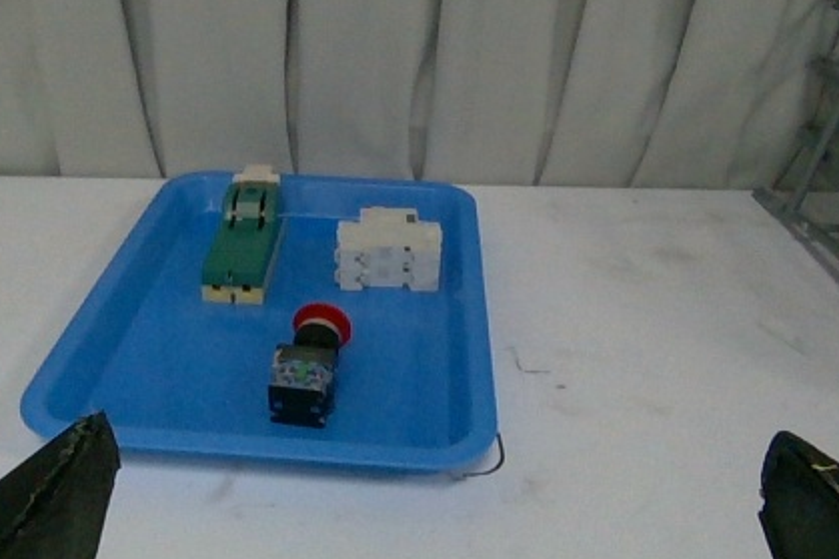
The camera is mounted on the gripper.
> My fingers vs the button @ (x=307, y=361): how far apart, left to right (mm)?
left: 35
> How far in the gripper's pointing direction does the button @ (x=307, y=361) lie beyond the fingertips (mm)? Number only.
295
